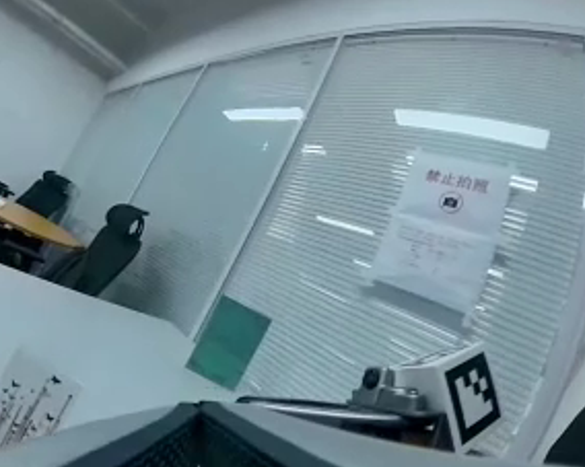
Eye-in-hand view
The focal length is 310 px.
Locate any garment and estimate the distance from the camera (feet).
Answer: I'd need a view that shows the garment, and this one doesn't.
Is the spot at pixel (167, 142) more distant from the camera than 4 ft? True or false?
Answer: True.
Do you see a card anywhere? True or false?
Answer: True.
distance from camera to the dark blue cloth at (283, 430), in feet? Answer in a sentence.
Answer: This photo doesn't show any dark blue cloth.
